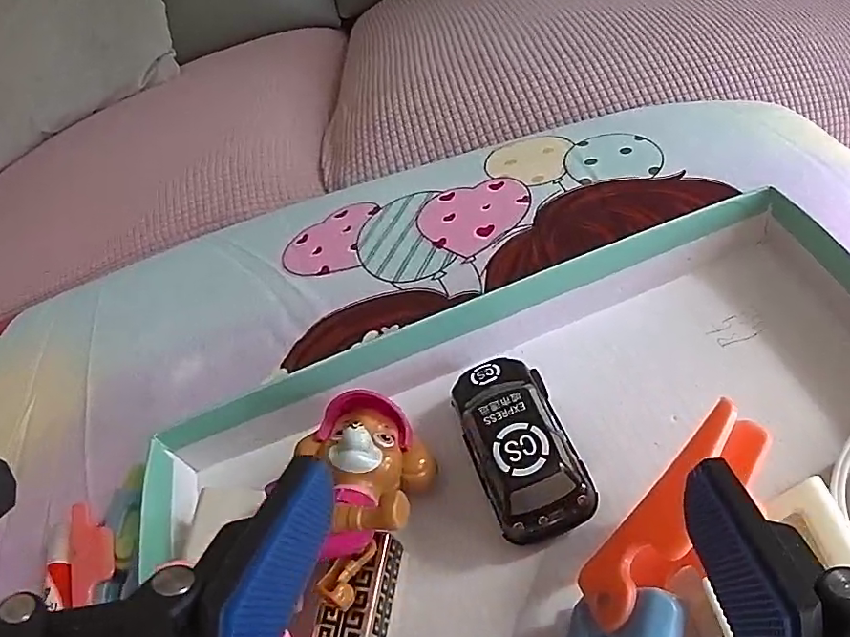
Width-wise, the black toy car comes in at 3.0 centimetres.
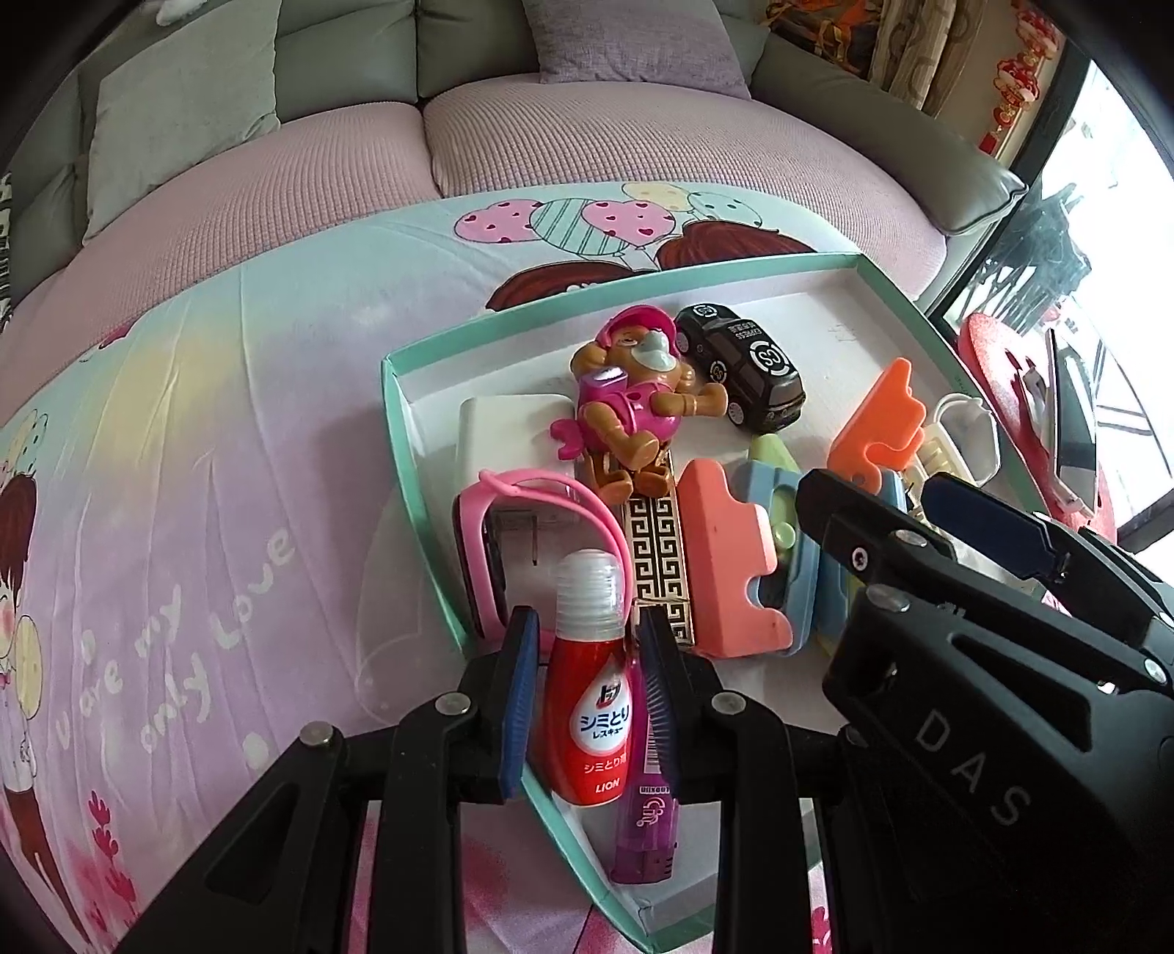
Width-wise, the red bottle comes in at 2.2 centimetres.
